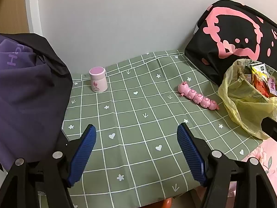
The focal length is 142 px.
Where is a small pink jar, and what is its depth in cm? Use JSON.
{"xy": [97, 80], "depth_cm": 41.2}
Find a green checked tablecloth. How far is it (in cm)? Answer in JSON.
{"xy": [137, 129], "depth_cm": 32.9}
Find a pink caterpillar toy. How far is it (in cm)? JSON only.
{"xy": [197, 97], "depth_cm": 39.4}
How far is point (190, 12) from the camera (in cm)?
43.9
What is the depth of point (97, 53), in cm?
47.8
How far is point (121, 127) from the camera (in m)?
0.332
